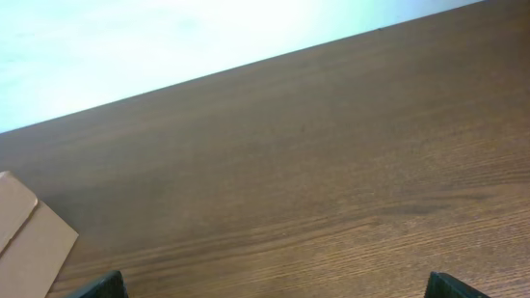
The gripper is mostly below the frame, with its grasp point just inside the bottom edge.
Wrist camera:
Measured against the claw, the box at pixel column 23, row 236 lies left.
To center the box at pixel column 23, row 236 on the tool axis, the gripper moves 23.0 cm to the left and 9.7 cm down.
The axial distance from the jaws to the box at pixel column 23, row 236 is 15.6 cm.
